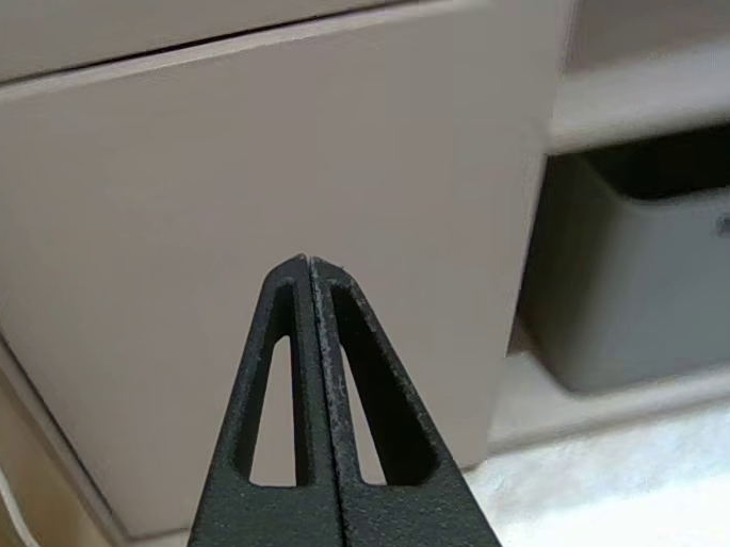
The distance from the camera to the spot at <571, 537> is 77.0 cm.
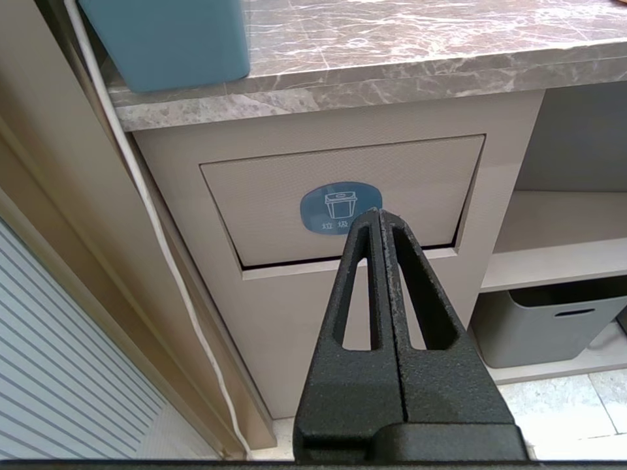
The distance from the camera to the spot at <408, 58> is 34.0 cm.
